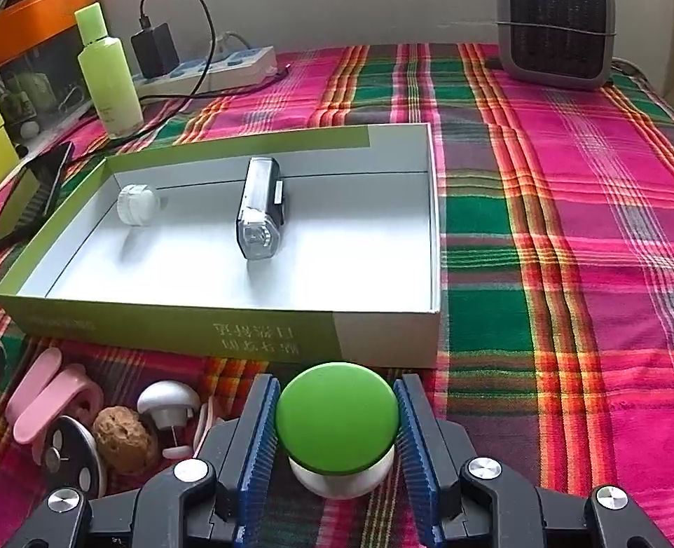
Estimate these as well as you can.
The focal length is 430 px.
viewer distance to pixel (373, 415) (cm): 11.0
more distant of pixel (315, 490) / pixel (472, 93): pixel (472, 93)
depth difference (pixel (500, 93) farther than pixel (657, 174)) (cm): 11.4
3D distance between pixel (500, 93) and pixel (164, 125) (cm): 33.7
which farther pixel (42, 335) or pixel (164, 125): pixel (164, 125)
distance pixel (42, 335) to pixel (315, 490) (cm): 19.5
